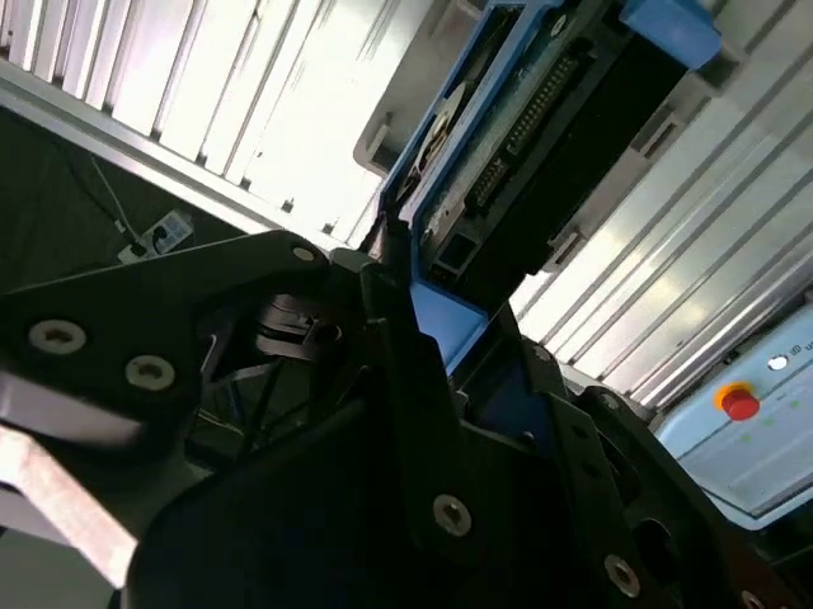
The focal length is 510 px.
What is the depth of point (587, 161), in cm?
10.7
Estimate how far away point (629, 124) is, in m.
0.103
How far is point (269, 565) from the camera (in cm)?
5.7
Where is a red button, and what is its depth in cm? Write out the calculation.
Position in the image: (741, 405)
Edge pixels: (729, 393), (752, 417)
Span in pixels = √((752 − 729)² + (417 − 393)²) = 33 px
Physical span ≈ 2.9 cm
Distance = focal length × physical span ÷ span in pixels = 510 × 2.9 ÷ 33 = 44.8 cm
